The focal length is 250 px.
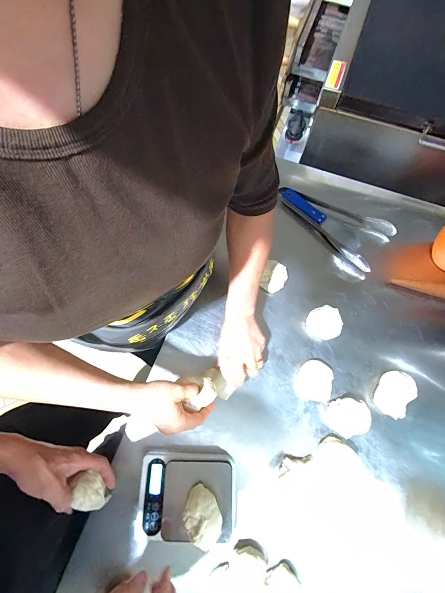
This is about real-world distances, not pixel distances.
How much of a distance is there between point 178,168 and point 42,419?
575 mm

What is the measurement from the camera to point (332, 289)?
588 mm

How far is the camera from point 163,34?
14.0 centimetres

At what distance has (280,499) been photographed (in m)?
0.491

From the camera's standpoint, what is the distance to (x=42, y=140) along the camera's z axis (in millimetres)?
133

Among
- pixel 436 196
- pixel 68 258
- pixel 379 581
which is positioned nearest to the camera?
pixel 68 258

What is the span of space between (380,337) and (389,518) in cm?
34.3

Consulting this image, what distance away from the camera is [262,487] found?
1.620 feet

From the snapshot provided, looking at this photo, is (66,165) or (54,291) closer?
(66,165)

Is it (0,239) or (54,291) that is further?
(54,291)

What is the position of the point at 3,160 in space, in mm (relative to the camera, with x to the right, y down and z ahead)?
(-111, -69, 129)

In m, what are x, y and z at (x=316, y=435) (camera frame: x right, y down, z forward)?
(0.189, 0.280, 0.513)

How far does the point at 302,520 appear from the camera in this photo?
483 millimetres

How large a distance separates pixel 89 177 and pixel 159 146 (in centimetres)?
5.1

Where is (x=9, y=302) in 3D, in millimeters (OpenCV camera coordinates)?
(-149, 4, 179)

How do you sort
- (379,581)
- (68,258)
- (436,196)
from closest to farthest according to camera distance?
(68,258)
(379,581)
(436,196)

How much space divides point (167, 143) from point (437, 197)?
75.6 centimetres

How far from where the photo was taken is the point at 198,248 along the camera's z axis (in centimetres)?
25.7

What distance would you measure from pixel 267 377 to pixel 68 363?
36.9 centimetres

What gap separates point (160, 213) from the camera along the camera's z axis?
20.4cm

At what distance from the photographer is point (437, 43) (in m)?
0.666

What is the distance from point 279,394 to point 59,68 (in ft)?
1.790

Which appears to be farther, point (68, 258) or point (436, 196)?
point (436, 196)
